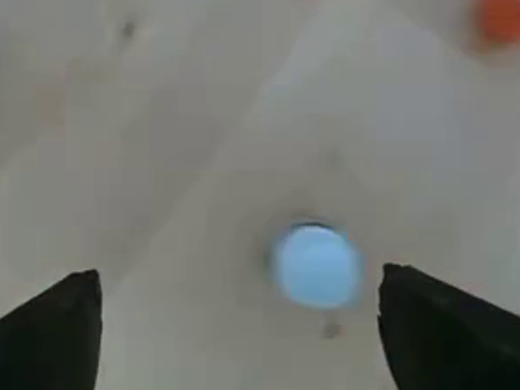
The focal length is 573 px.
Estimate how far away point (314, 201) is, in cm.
16.2
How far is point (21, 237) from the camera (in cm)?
16.7
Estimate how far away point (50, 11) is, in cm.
16.6
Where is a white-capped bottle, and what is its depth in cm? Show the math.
Position in the image: (318, 265)
Opposite edges: (316, 225), (316, 309)
Size in pixels = 309 − 225 = 84 px
Actual size ≈ 2.0 cm
Depth = focal length × actual size ÷ size in pixels = 573 × 2.0 ÷ 84 = 13.6 cm
